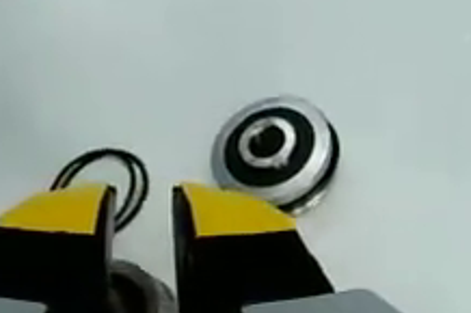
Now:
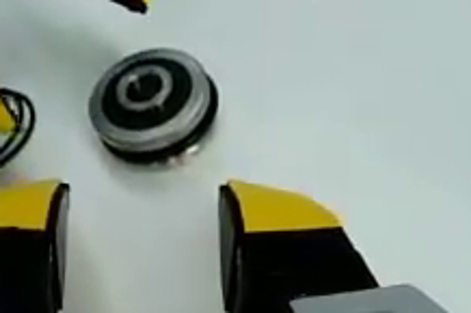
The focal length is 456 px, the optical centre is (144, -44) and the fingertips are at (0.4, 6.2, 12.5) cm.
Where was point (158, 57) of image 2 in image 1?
[276, 106]
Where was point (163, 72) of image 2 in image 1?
[284, 124]
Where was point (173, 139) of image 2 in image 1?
[299, 192]
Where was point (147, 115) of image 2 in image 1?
[273, 172]
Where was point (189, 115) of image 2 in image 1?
[314, 167]
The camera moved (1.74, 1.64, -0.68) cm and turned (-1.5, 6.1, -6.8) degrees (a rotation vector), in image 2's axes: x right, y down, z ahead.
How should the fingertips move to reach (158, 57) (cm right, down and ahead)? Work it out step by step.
In image 1: (276, 106)
Lens distortion: too large to triangulate
Depth by eye ≈ 16.1 cm
Right of the camera = (x − centre x) × depth / focal length = (158 − 144) × 16.1 / 456 = 0.5 cm
Down from the camera = (y − centre y) × depth / focal length = (57 − (-44)) × 16.1 / 456 = 3.6 cm
From the fingertips = (right, down, depth) − fingertips = (0.5, 3.6, 16.1) − (0.4, 6.2, 12.5) = (0.1, -2.6, 3.6) cm
Between the fingers? no
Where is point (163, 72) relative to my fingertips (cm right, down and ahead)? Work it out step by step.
In image 1: (284, 124)
Lens distortion: too large to triangulate
Depth by eye ≈ 15.2 cm
Right of the camera = (x − centre x) × depth / focal length = (163 − 144) × 15.2 / 456 = 0.6 cm
Down from the camera = (y − centre y) × depth / focal length = (72 − (-44)) × 15.2 / 456 = 3.9 cm
From the fingertips = (right, down, depth) − fingertips = (0.6, 3.9, 15.2) − (0.4, 6.2, 12.5) = (0.2, -2.3, 2.7) cm
Between the fingers? no
